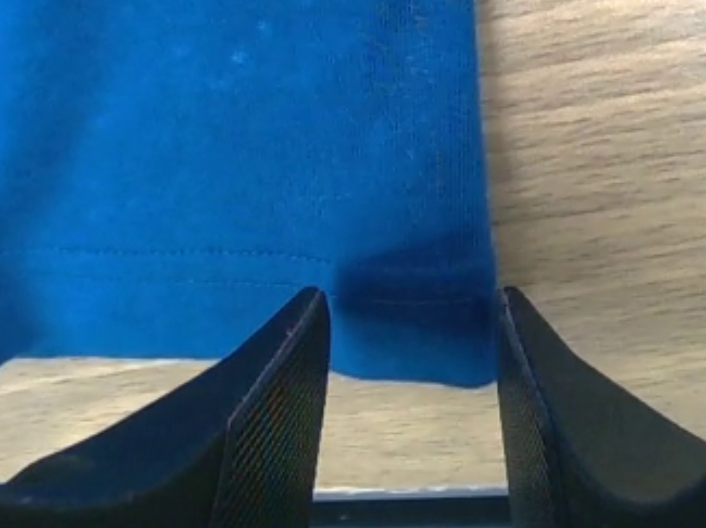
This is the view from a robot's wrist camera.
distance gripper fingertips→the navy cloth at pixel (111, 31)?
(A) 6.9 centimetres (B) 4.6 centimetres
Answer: A
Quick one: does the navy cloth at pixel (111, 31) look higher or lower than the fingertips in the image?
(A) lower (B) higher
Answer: B
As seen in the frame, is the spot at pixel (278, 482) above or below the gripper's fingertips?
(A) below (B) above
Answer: A
